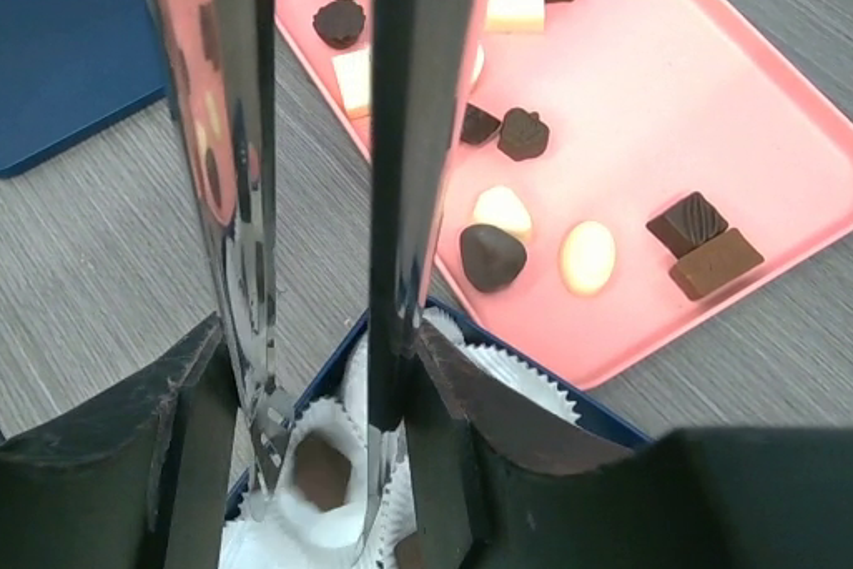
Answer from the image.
If the image were mistakenly rotated a full 360 degrees, which side of centre would the mid-brown chocolate block at pixel <727, 255> land on, left or right? -> right
If the frame stays fixed, which way must the picture move to put the mid-brown chocolate block at pixel <727, 255> in the centre, right or left? -> left
